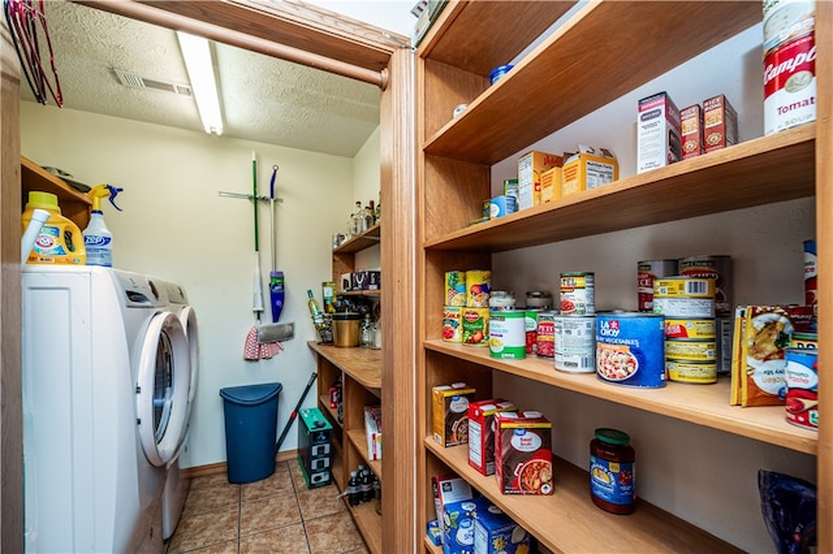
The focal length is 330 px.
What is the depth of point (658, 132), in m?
0.562
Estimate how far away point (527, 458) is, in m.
0.789
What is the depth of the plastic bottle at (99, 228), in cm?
131.4
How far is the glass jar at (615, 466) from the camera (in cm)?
70.1
